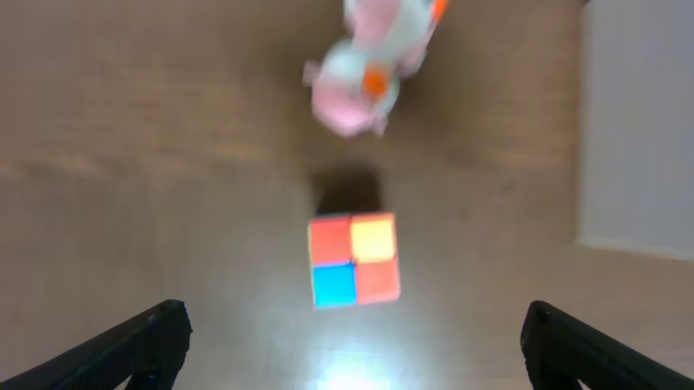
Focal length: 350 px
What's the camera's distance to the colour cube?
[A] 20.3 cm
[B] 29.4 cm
A
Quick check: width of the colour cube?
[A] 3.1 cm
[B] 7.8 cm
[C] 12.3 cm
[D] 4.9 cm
D
